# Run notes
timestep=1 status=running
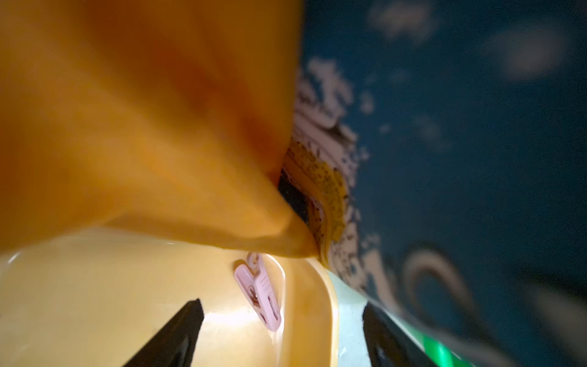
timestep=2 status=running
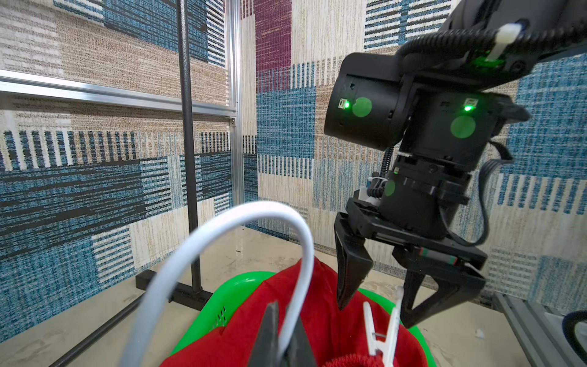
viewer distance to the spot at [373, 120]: 0.170 m
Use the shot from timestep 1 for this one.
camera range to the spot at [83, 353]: 0.147 m
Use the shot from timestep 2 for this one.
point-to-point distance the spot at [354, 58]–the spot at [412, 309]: 0.232 m
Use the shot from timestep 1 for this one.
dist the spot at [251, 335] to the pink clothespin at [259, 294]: 0.037 m
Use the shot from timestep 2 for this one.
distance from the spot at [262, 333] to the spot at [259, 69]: 0.708 m
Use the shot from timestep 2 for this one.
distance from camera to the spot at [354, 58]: 0.169 m
